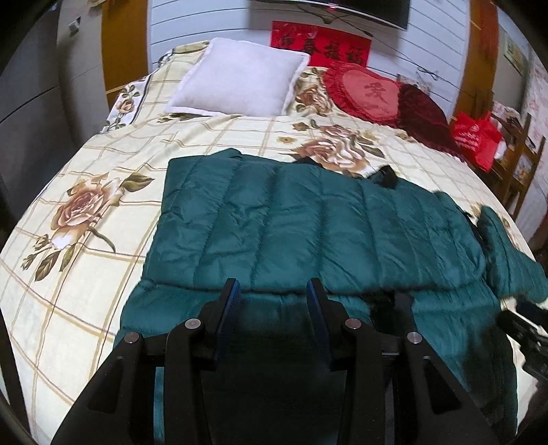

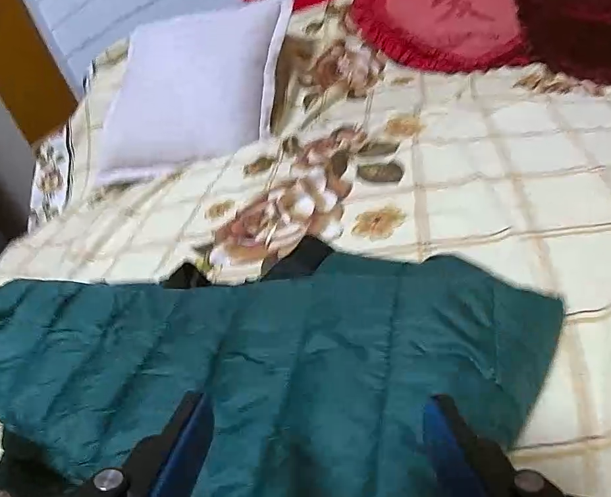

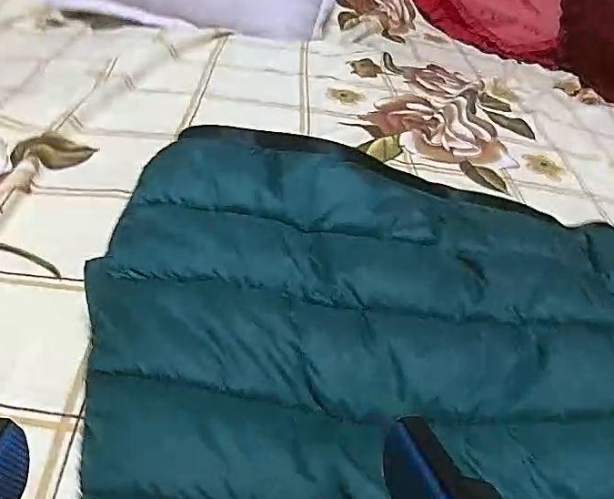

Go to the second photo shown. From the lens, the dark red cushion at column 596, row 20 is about 63cm away.
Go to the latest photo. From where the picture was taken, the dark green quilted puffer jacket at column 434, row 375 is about 19cm away.
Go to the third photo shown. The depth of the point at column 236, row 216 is 23cm.
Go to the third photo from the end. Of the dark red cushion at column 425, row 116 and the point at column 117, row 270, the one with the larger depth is the dark red cushion at column 425, row 116.
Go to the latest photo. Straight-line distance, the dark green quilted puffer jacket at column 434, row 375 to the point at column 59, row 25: 72cm.
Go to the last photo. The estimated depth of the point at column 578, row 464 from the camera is 17cm.
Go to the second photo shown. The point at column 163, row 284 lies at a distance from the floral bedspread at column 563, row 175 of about 44cm.
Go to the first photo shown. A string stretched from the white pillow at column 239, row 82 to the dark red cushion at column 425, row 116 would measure 94cm.
